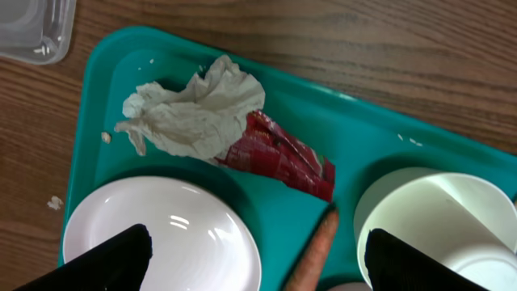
> Which gripper side, right or left, should face away from the carrot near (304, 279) for a sideways push, as the camera sees it?
left
> If you rotated the image a full 360 degrees, which side of the white tissue would the carrot be on, left or right?
right
